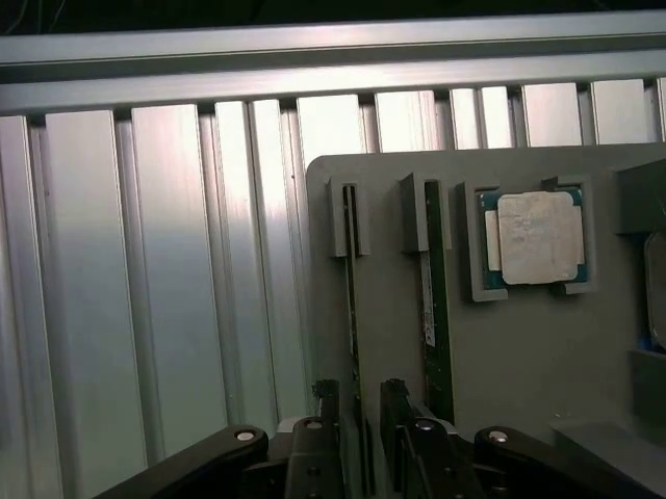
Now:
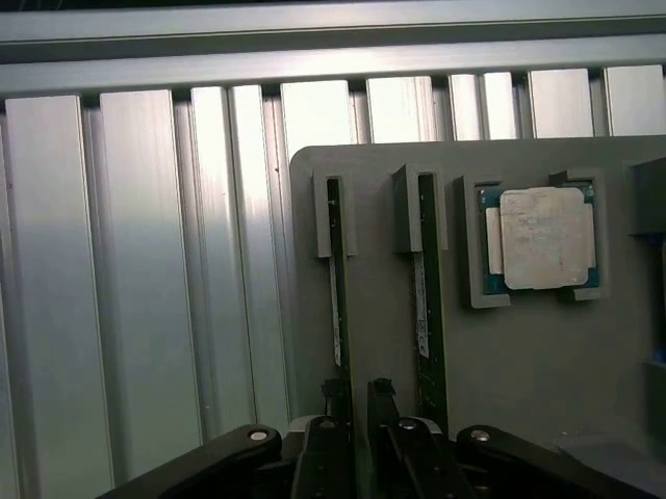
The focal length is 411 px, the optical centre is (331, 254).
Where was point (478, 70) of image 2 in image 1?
[476, 84]
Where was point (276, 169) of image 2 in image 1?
[292, 177]
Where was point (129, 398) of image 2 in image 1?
[160, 388]
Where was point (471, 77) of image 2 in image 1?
[470, 91]
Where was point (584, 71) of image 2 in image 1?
[573, 85]
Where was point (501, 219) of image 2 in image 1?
[498, 221]
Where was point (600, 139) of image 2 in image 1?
[588, 147]
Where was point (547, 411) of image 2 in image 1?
[542, 395]
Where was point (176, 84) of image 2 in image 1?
[201, 99]
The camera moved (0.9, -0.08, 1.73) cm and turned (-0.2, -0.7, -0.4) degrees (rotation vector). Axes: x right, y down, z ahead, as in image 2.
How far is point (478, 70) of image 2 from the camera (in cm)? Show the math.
Same point in image 1: (476, 84)
Lens distortion: small
Without the rotation = (476, 84) rotated by (0.2, 0.7, 0.4) degrees = (483, 83)
Shift in y = 83 - 70 = 13 px
Pixels from centre = 83 - 254 = -171 px
Depth = (focal length × move down - pixels from centre × move ahead) / shift = (411 × (-0.08) - (-171) × 1.73) / 13 = (-32.88 - (-295.83)) / 13 = 262.95 / 13 = 20.2 cm
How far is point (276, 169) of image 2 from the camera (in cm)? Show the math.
Same point in image 1: (292, 177)
Lens distortion: small
Without the rotation = (292, 177) rotated by (0.2, 0.7, 0.4) degrees = (298, 175)
Shift in x = 298 - 276 = 22 px
Pixels from centre = 298 - 331 = -33 px
Depth = (focal length × move right - pixels from centre × move ahead) / shift = (411 × 0.9 - (-33) × 1.73) / 22 = (369.9 - (-57.09)) / 22 = 426.99 / 22 = 19.4 cm
